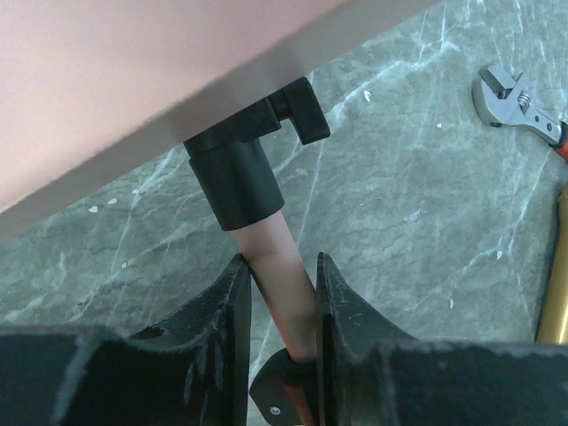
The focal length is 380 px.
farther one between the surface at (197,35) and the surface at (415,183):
The surface at (415,183)
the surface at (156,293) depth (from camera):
22.9 cm
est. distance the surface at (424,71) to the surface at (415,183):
9.8 cm
